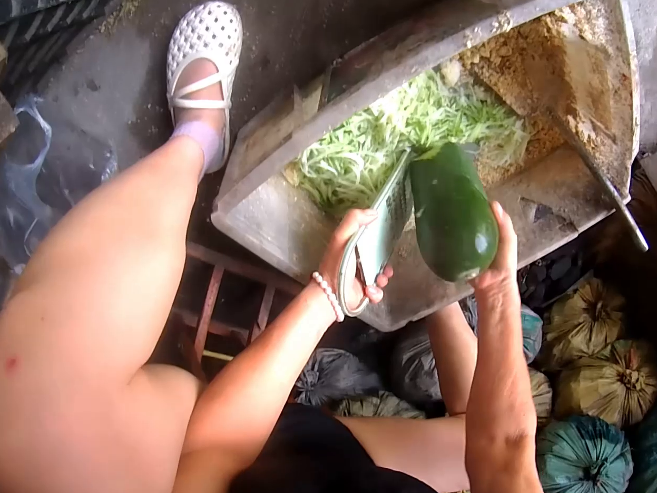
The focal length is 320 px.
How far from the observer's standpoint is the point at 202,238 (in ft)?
1.844

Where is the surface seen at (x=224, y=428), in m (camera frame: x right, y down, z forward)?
(-0.091, 0.148, 0.228)

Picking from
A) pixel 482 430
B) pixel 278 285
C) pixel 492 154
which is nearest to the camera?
pixel 482 430

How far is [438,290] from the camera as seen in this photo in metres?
0.494

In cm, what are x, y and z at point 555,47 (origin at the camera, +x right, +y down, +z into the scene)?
(31.3, -29.7, 31.4)

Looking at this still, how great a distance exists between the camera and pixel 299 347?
0.306 meters

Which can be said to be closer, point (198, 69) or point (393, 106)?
point (198, 69)

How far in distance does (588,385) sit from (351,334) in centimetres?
71.7

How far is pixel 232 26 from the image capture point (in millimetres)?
295

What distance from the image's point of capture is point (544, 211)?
0.437 m

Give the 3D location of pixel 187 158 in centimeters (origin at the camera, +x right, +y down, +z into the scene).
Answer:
(-13.5, -8.3, 27.8)

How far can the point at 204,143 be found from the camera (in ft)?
1.049

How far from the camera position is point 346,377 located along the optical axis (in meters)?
0.880

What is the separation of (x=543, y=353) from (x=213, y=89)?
108.4cm

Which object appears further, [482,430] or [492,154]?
[492,154]

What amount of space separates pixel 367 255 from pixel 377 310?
172 mm

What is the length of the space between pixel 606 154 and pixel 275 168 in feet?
1.581

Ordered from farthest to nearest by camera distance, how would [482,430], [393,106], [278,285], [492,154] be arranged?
[278,285]
[492,154]
[393,106]
[482,430]

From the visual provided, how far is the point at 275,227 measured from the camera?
0.377 meters

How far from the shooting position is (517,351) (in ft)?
1.052

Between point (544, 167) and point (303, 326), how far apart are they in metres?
0.495

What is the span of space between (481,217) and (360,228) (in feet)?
0.450

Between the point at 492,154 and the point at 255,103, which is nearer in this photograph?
the point at 255,103
